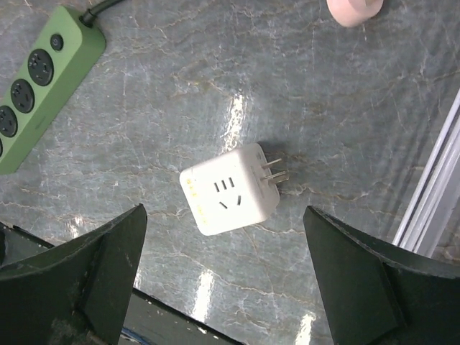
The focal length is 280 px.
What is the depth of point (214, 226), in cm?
21.6
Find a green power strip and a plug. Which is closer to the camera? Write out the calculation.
Green power strip: pixel (67, 48), depth ≈ 27.1 cm
Plug: pixel (231, 190), depth ≈ 20.5 cm
Comparison: 20.5 < 27.1
Answer: plug
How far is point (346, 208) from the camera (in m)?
0.23
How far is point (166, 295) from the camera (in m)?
0.33
